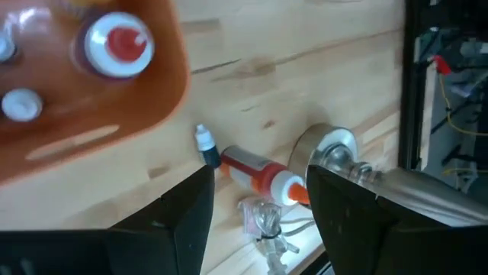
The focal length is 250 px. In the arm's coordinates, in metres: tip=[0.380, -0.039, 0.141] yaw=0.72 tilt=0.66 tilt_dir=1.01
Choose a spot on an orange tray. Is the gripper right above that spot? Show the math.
Orange tray: pixel (99, 111)
Where the gripper would land: (156, 132)
Error right in the image ≈ -0.047 m
Error up in the image ≈ 0.024 m
Image right, in the arm's axes = (cos(yaw), sin(yaw)) = (cos(0.72), sin(0.72)) = (0.752, 0.659)
Image up, in the arm's axes = (-sin(yaw), cos(yaw)) = (-0.659, 0.752)
Move = error right × image right + error up × image up = -0.047 × (0.752, 0.659) + 0.024 × (-0.659, 0.752) = (-0.051, -0.013) m
Goal = tip + move = (0.380, -0.039) + (-0.051, -0.013) = (0.329, -0.052) m
Length of the move = √((-0.051)² + (-0.013)²) = 0.053 m
Lined up (within 0.02 m)? 0.053 ≥ 0.02, so no
